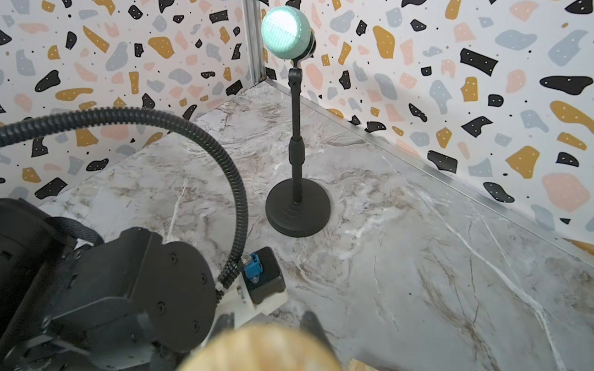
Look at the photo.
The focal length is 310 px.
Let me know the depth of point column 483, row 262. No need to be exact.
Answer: It's about 50 centimeters away.
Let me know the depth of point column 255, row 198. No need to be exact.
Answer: It's about 57 centimeters away.
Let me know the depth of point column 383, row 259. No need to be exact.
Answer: It's about 50 centimeters away.
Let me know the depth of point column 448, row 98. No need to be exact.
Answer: It's about 55 centimeters away.
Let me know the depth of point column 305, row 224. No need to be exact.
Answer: It's about 52 centimeters away.
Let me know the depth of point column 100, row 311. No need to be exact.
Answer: It's about 15 centimeters away.
